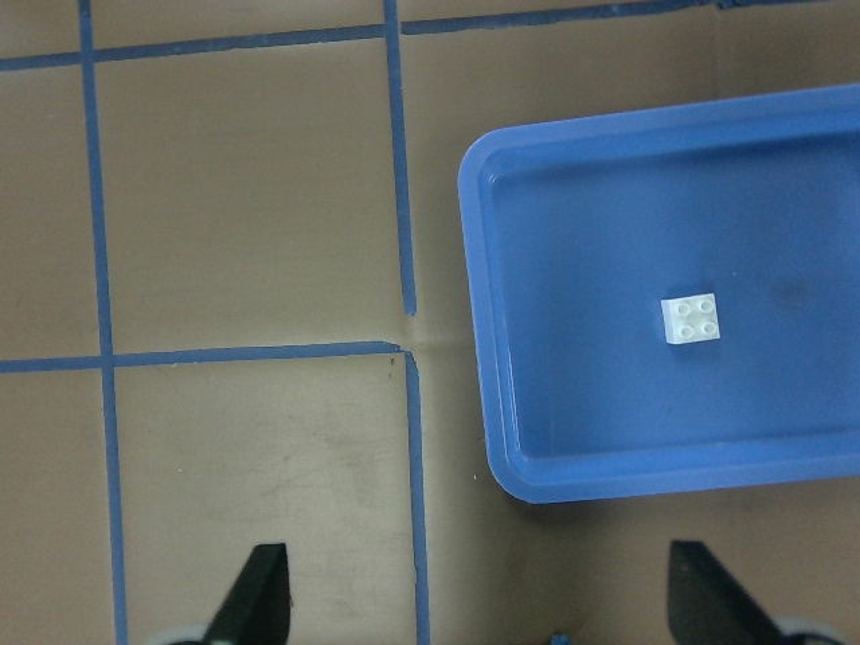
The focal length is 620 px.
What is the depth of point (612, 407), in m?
0.469
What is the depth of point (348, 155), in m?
0.478
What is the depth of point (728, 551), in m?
0.465
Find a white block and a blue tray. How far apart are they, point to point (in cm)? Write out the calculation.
White block: pixel (691, 321), depth ≈ 44.4 cm
Blue tray: pixel (598, 218), depth ≈ 46.7 cm
Gap across the image ≈ 9.8 cm
Depth gap = 46.7 − 44.4 = 2.3 cm
Distance = √(gap across the image² + depth gap²) = √(9.8² + 2.3²) = 10.1 cm
